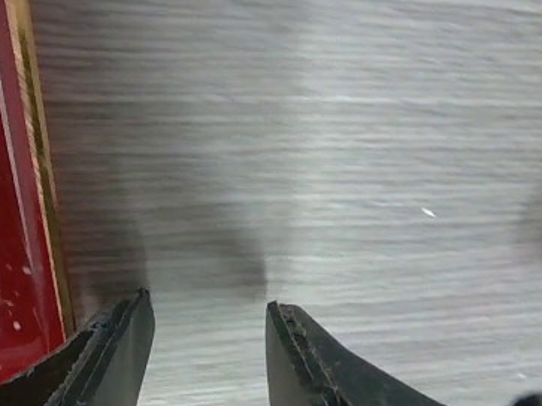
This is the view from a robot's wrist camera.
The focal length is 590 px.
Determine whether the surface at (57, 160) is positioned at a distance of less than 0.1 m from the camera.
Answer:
no
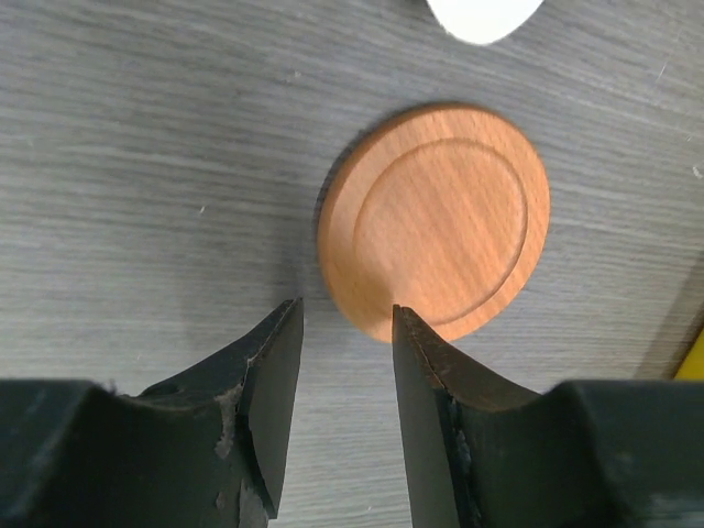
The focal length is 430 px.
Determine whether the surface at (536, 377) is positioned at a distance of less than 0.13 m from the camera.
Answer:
no
